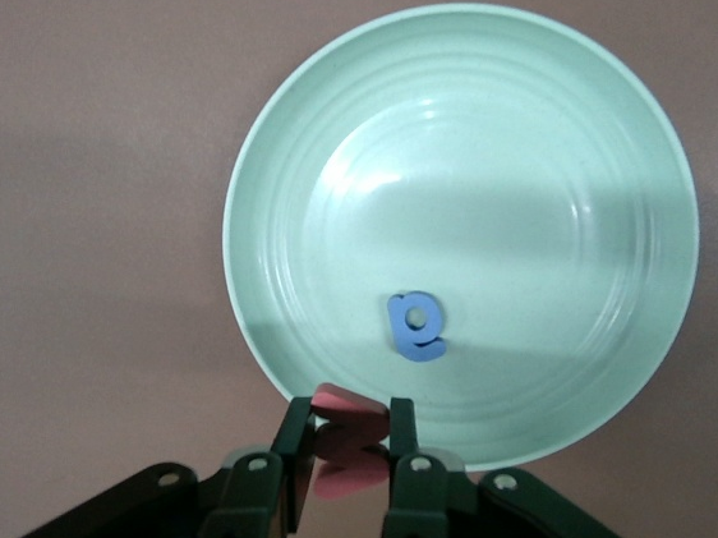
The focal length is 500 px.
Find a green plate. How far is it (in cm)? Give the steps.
Pixel: (464, 153)
Edges: (246, 139), (683, 313)
Size in pixels = sqrt((683 - 246)**2 + (313 - 139)**2) = 470 px
Actual size ~ 19.5 cm
Depth = focal length * actual size / size in pixels = 500 * 19.5 / 470 = 20.7 cm
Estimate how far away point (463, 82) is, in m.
0.216
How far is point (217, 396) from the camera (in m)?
0.257
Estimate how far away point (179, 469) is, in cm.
11.3
